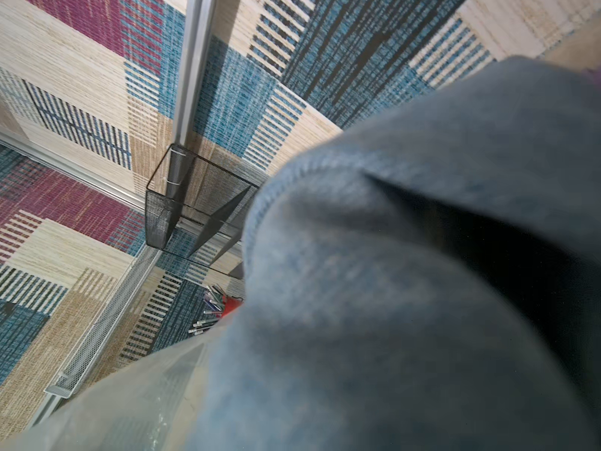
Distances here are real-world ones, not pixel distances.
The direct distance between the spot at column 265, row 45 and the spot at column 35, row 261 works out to 32.5 inches.
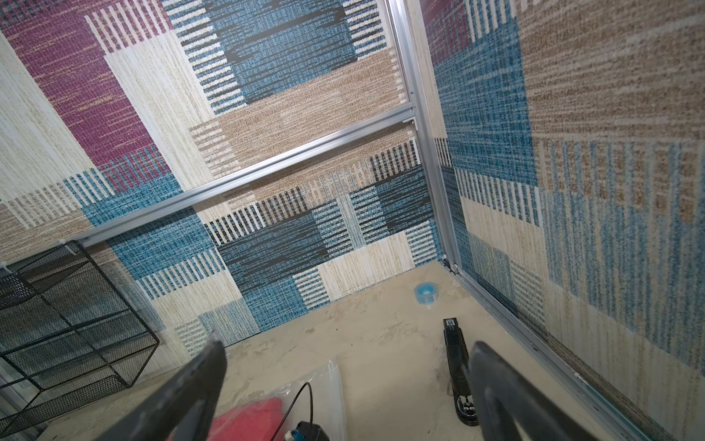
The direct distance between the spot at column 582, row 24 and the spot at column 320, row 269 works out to 24.6 inches.
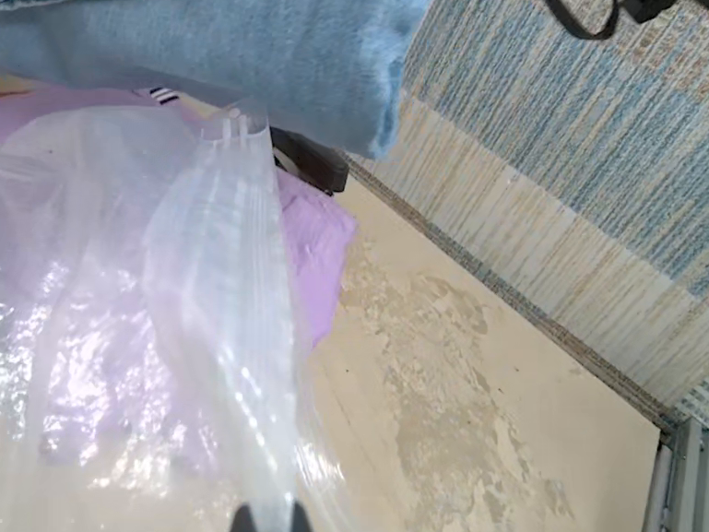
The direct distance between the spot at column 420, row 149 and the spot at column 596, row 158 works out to 7.6 inches.
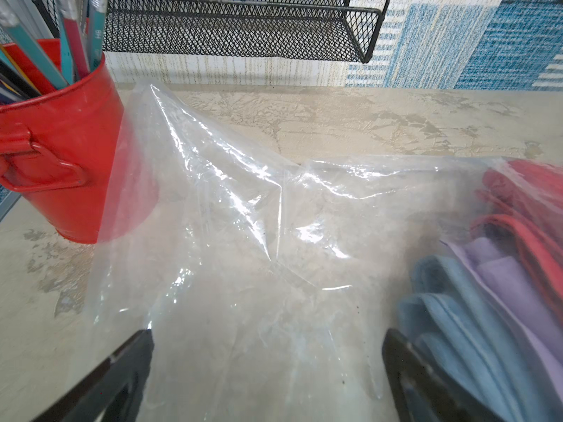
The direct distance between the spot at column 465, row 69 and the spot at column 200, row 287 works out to 20.6 inches.
